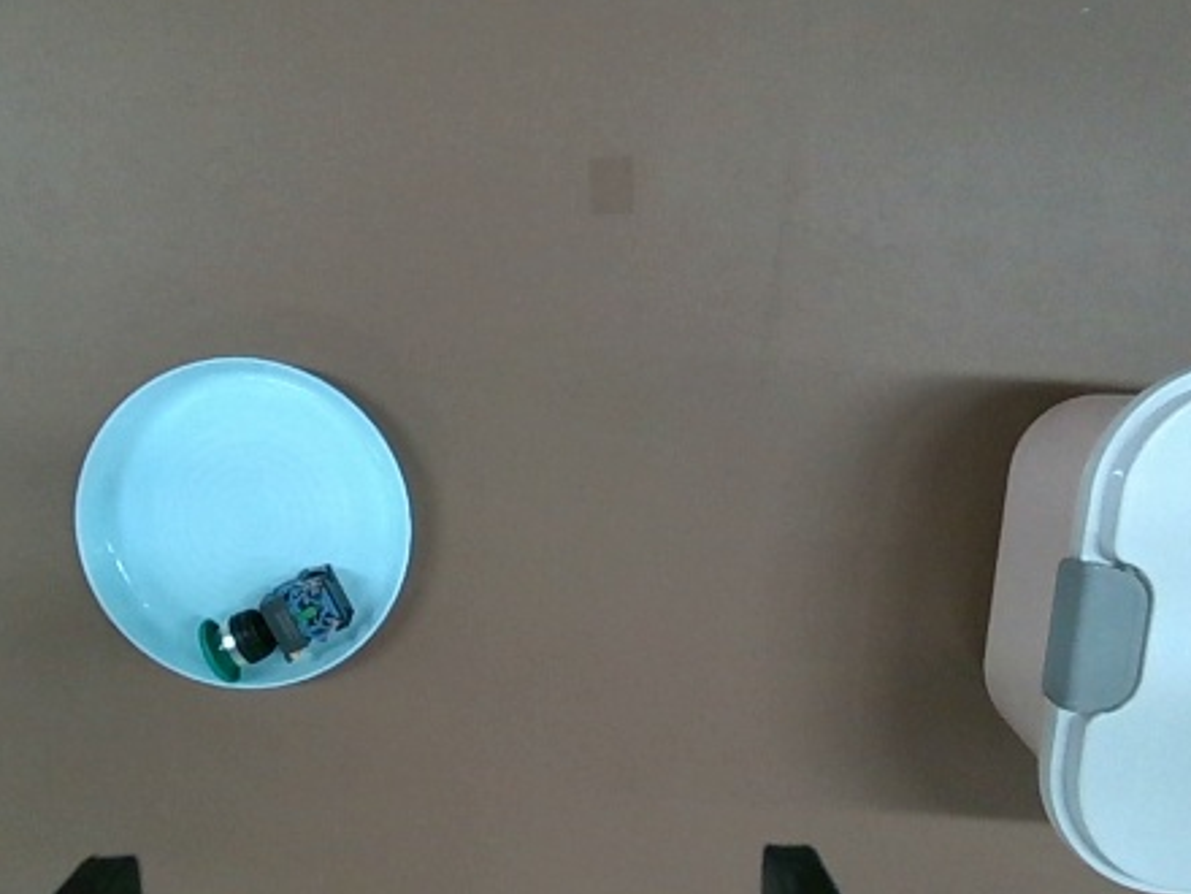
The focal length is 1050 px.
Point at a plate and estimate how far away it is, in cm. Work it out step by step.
Location: (236, 475)
Opposite edges: (77, 522), (410, 522)
Apparent span = 410 − 77 = 333 px
Real span ≈ 18.4 cm
Distance from the camera = focal length × real span / apparent span = 1050 × 18.4 / 333 = 58.0 cm
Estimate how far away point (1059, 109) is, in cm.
55.2
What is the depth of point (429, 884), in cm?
62.1
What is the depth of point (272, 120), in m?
0.56
